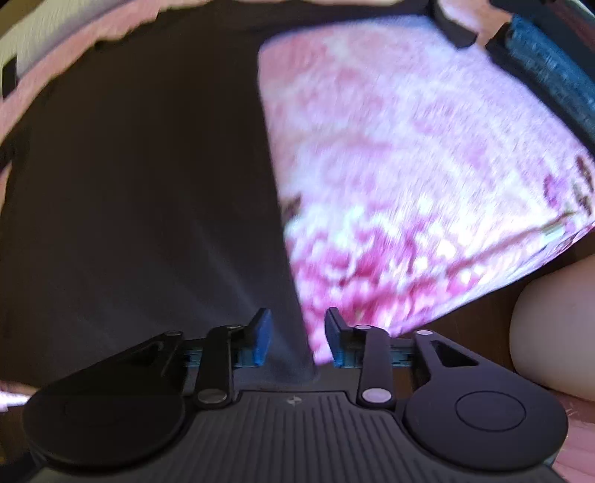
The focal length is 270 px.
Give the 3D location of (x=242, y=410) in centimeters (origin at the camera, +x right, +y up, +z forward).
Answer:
(-1.2, -3.5, 5.4)

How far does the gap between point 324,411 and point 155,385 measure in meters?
0.041

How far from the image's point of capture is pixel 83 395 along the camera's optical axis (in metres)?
0.047

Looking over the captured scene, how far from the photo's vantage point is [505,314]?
564mm

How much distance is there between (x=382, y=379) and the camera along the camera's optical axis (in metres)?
0.064

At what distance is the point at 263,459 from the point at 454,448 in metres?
0.037

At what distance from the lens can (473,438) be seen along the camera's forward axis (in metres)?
0.039

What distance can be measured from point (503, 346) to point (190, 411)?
2.588ft

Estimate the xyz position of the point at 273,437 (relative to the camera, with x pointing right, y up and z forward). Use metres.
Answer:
(-0.004, -0.036, 0.046)

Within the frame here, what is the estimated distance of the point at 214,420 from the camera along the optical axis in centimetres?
5.0

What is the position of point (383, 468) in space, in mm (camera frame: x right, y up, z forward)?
(16, -38, 37)

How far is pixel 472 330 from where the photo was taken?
56.1 cm

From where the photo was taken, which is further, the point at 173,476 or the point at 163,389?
the point at 163,389

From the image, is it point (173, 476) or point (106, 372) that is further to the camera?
point (106, 372)

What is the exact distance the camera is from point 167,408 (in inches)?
1.99

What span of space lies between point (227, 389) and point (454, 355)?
6.9 centimetres

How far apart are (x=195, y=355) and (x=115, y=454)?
0.048 meters

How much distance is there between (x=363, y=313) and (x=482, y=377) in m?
0.159

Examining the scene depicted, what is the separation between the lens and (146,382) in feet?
0.188

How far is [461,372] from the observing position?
0.199 feet
